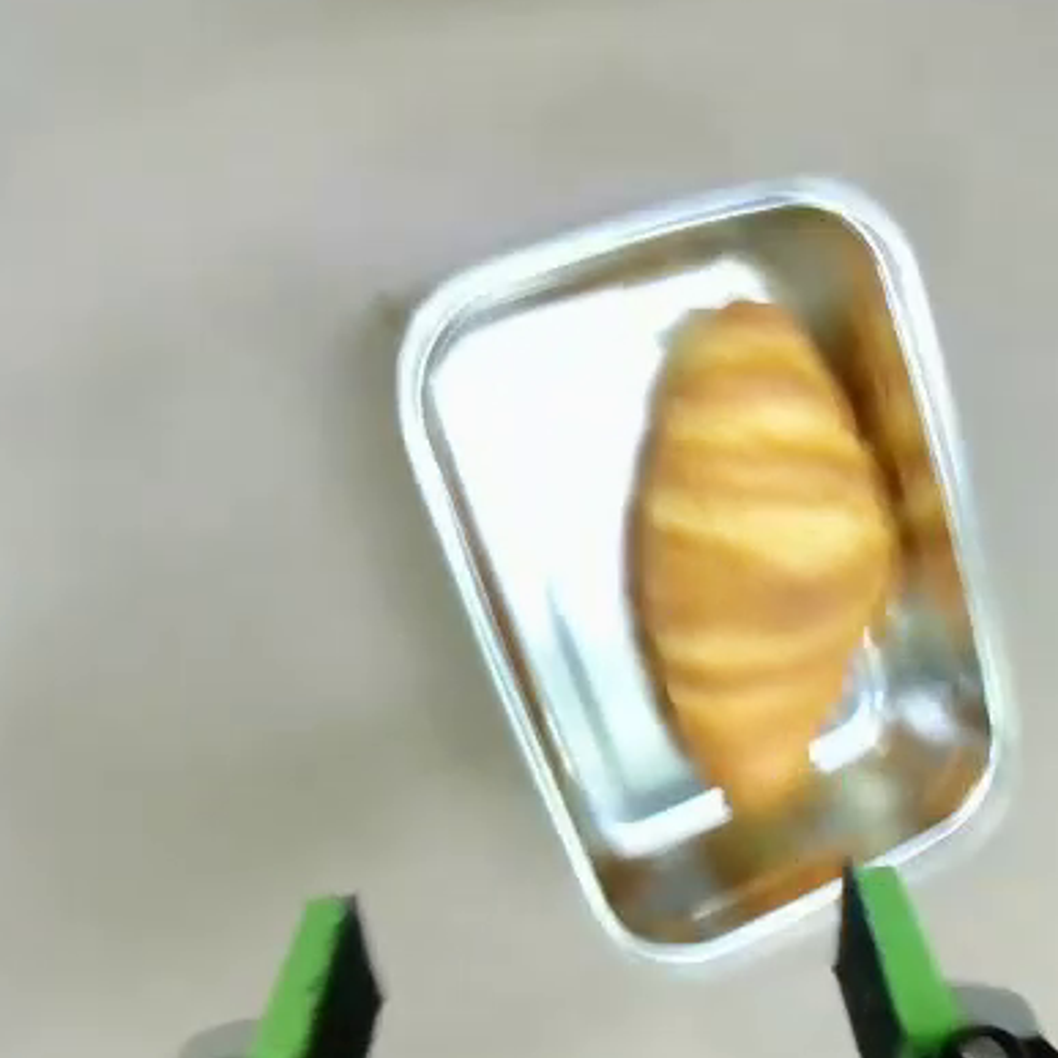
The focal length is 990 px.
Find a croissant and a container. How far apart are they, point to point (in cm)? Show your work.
Croissant: pixel (758, 531), depth ≈ 24.1 cm
Container: pixel (529, 367), depth ≈ 26.1 cm
Difference in the image plane ≈ 7.4 cm
Depth difference = 26.1 − 24.1 = 2.0 cm
Straight-line distance = √(difference in the image plane² + depth difference²) = √(7.4² + 2.0²) = 7.7 cm
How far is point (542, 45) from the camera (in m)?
0.24
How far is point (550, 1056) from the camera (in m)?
0.32
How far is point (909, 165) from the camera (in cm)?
27.7
